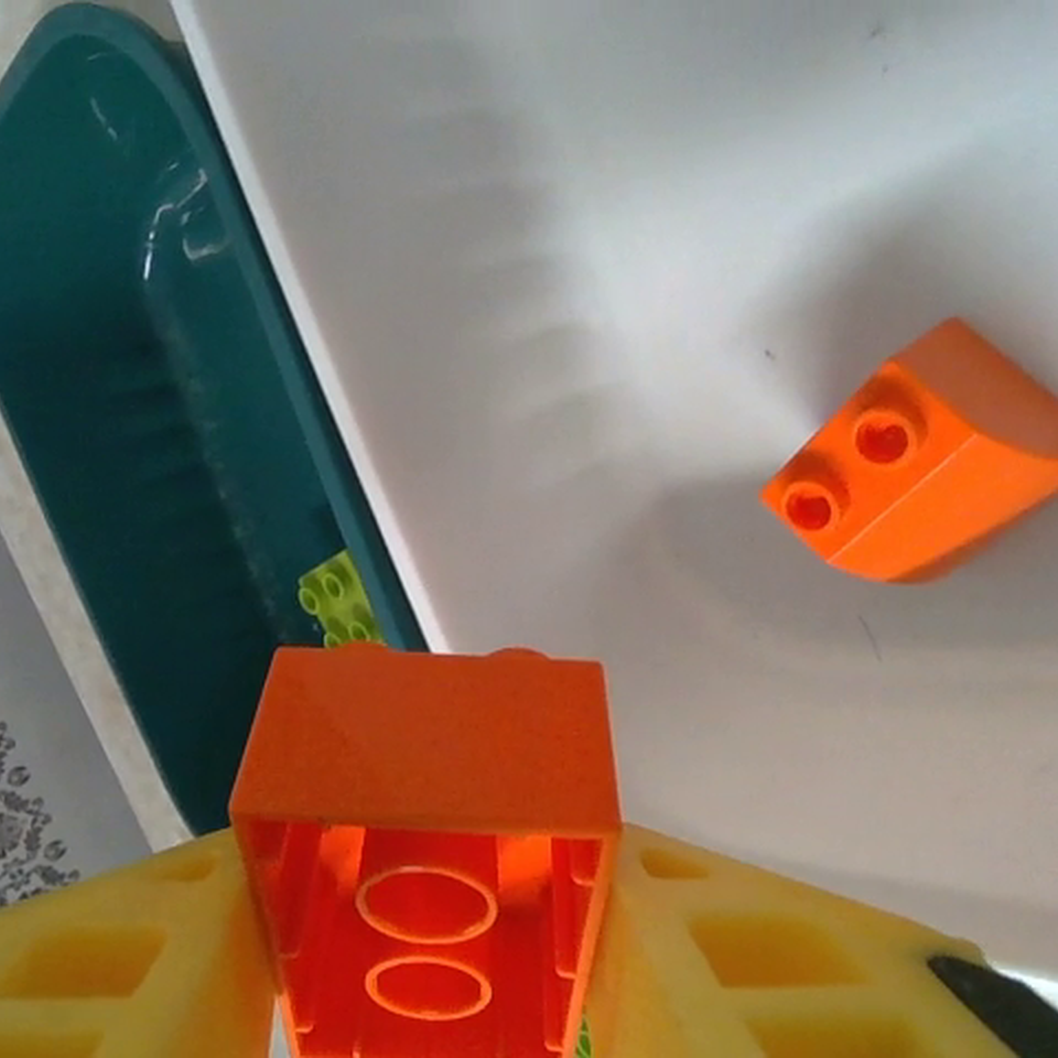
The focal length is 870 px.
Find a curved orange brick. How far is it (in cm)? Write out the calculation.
Pixel: (929, 459)
Endpoints: (840, 568), (1030, 378)
Apparent size = sqrt((1030 - 840)^2 + (568 - 378)^2) = 269 px
True size: about 4.1 cm
Distance = focal length * true size / apparent size = 870 * 4.1 / 269 = 13.3 cm
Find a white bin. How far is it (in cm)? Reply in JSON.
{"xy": [598, 199], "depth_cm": 17.5}
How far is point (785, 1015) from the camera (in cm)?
5.8
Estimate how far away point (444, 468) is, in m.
0.166
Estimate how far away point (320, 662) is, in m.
0.090
